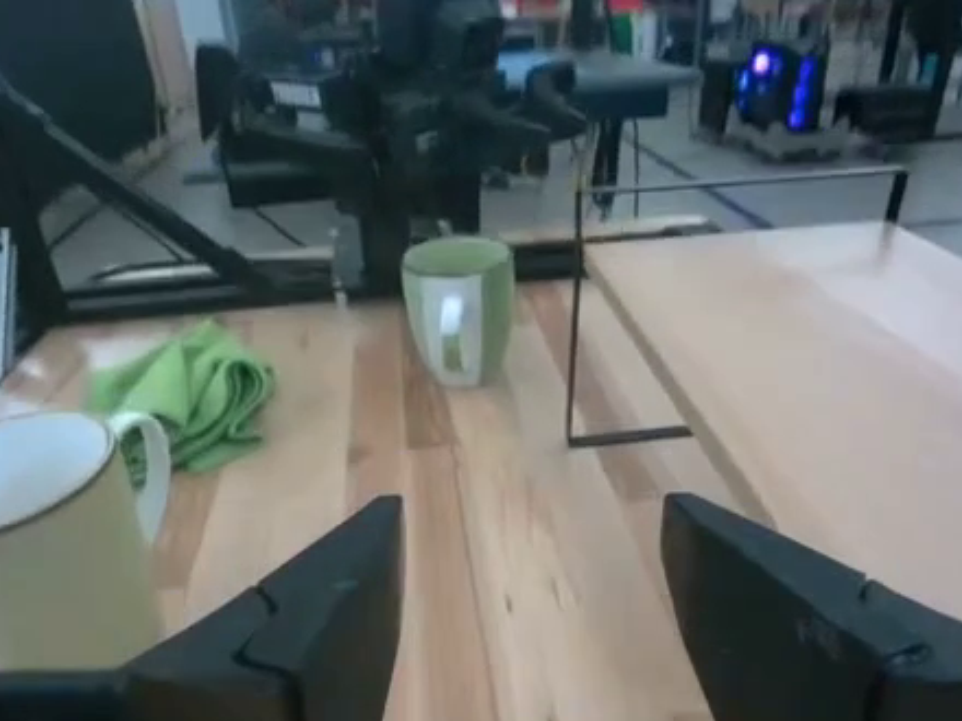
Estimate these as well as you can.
Scanning upward from the bottom edge of the image, which of the handle at (145, 427) or the green mug at (460, 313) do you hit first? Answer in JSON.
Answer: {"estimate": "the handle"}
Pushing the handle at (145, 427) over toward the green mug at (460, 313): left or right, camera view? Answer in JSON.
Answer: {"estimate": "right"}
In the camera's view, should the gripper head right or left to get from the green mug at (460, 313) to the handle at (145, 427)? Answer in JSON.
Answer: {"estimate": "left"}
